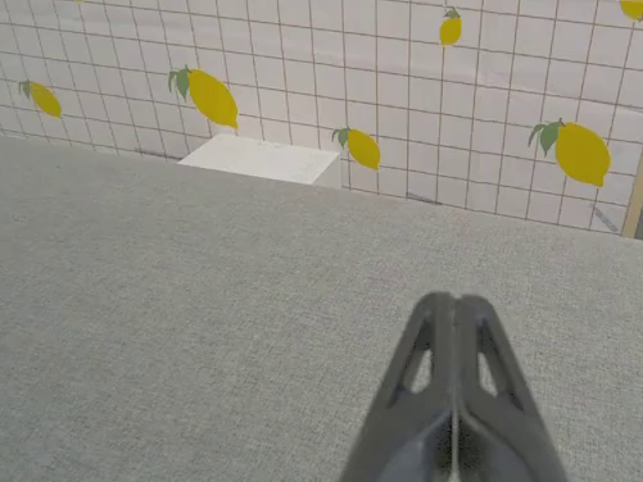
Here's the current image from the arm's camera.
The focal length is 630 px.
> Is point (208, 31) located more distant from the camera compared to point (232, 455)? Yes or no?
yes
> Is point (244, 459) located more distant from the camera compared to point (271, 259)? Yes or no?
no
> Is point (592, 446) located more distant from the camera compared to point (42, 149)? Yes or no?
no
> does point (87, 250) sit further than 70 centimetres away from the lens
Yes or no?
no
> Report the point-to-point distance between point (42, 149) and point (87, 250). I need it in cm. Digits only.
20.3
